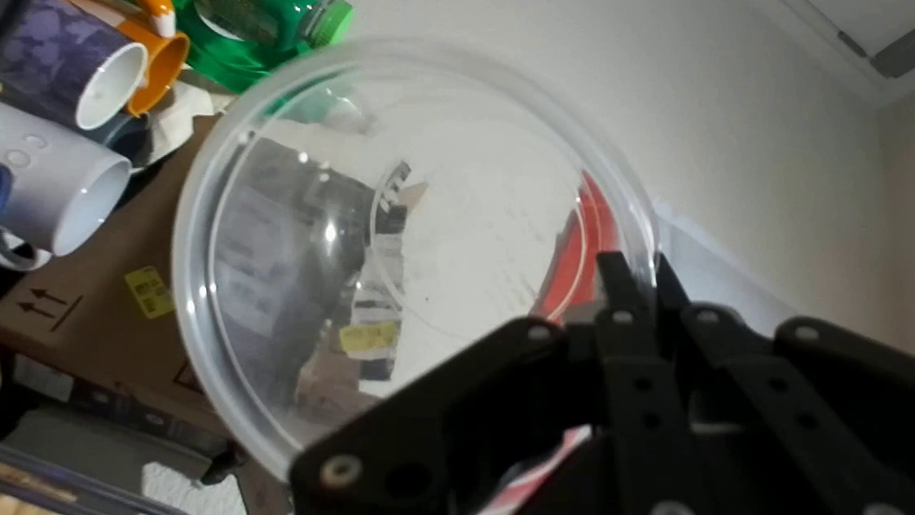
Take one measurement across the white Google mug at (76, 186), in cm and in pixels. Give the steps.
Real size ≈ 8.4 cm
Edges: (12, 186), (125, 186)
Size in pixels = 125 - 12 = 113 px
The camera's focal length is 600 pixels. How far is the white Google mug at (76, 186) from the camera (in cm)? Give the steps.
Distance from the camera = focal length * real size / size in pixels = 600 * 8.4 / 113 = 44.6 cm
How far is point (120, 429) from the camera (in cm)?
62.6
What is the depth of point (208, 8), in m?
0.569
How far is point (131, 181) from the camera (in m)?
0.583
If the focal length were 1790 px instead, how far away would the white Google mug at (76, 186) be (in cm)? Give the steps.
Distance from the camera = focal length * real size / size in pixels = 1790 * 8.4 / 113 = 133.1 cm
